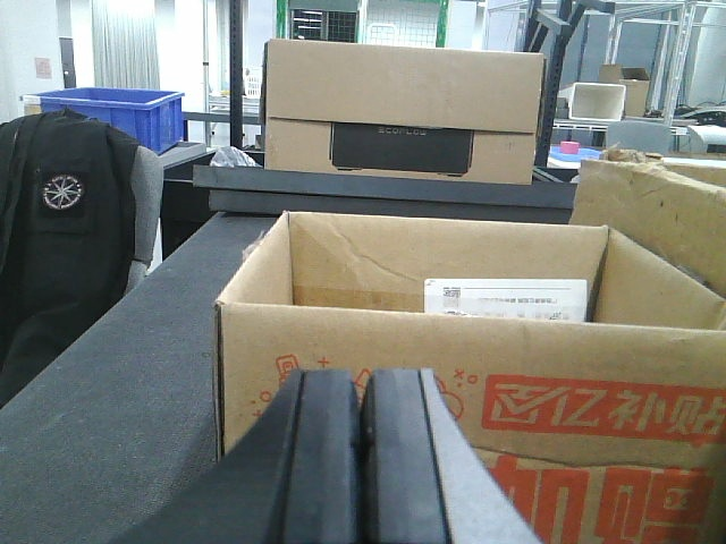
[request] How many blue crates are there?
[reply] One
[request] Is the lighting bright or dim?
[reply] Bright
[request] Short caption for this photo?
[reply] Open cardboard box on a dark table
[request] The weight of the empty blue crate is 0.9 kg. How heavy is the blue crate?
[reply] 0.9 kg
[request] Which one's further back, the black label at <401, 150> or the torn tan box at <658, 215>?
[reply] the black label
